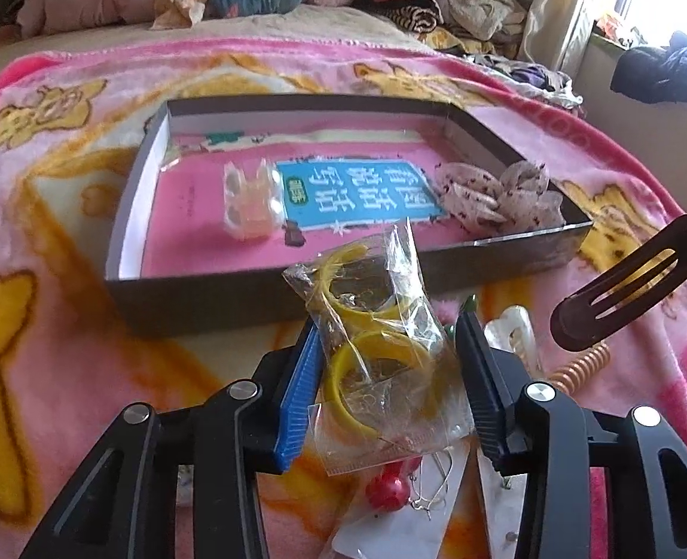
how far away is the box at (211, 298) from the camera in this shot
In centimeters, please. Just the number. 16
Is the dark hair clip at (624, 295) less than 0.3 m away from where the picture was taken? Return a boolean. true
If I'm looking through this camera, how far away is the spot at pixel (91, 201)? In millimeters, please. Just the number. 227
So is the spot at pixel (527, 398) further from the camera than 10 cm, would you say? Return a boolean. false
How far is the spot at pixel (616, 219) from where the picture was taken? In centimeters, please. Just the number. 31
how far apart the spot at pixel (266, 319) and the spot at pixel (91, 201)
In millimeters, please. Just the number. 176
